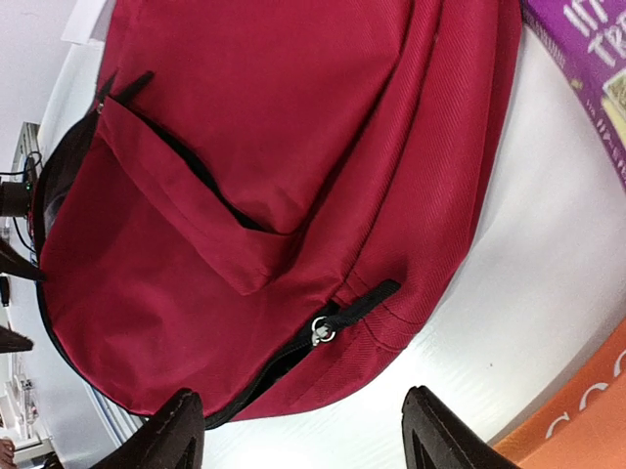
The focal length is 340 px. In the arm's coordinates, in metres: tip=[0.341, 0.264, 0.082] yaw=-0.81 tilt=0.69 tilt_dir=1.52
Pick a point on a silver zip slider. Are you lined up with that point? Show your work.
Silver zip slider: at (323, 334)
Where the gripper would land if lowered straight down: (383, 341)
Gap right in the picture ≈ -0.027 m
Gap up in the picture ≈ 0.004 m
Picture right, in the arm's axes = (cos(yaw), sin(yaw)) = (cos(-0.81), sin(-0.81)) = (0.689, -0.724)
Picture up, in the arm's axes = (-sin(yaw), cos(yaw)) = (0.724, 0.689)
Move = gap right * picture right + gap up * picture up = -0.027 * (0.689, -0.724) + 0.004 * (0.724, 0.689) = (-0.016, 0.022) m
Target = tip + move = (0.341, 0.264) + (-0.016, 0.022) = (0.325, 0.286) m
Distance to move = sqrt((-0.016)^2 + 0.022^2) = 0.027 m
Lined up (within 0.02 m)? 0.027 >= 0.02, so no
